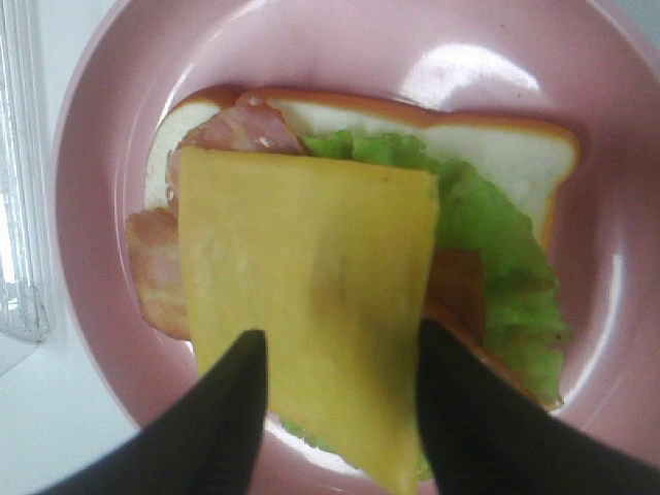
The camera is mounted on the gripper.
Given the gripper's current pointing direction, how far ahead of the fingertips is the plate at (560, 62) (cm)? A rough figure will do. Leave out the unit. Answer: 4
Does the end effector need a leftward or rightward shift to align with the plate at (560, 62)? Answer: right
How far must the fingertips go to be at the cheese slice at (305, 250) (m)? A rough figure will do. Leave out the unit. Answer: 0.03
